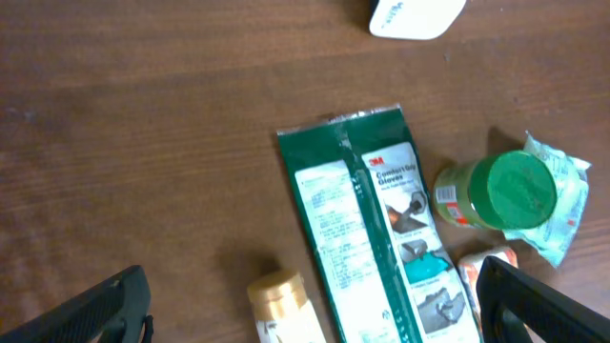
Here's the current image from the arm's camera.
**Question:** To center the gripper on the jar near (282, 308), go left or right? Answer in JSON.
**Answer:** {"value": "left"}

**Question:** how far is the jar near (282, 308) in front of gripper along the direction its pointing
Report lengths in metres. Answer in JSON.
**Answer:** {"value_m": 0.105}

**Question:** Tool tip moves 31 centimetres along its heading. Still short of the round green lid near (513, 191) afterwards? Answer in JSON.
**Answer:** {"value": false}

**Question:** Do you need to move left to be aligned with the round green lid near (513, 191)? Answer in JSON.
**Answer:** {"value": false}

